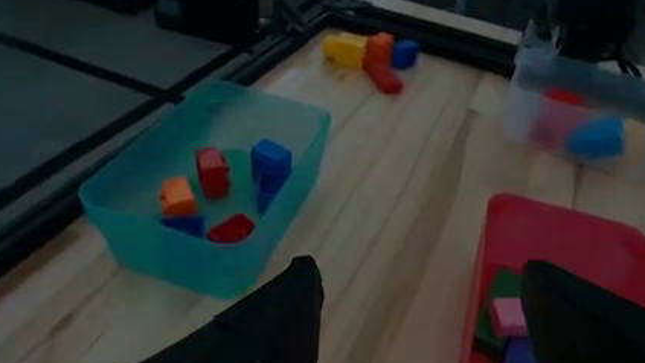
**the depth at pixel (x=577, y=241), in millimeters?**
368

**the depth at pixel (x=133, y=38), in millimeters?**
2559

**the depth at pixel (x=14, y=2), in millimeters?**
2761

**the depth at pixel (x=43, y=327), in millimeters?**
346

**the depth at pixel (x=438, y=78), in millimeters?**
657

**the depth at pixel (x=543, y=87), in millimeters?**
609

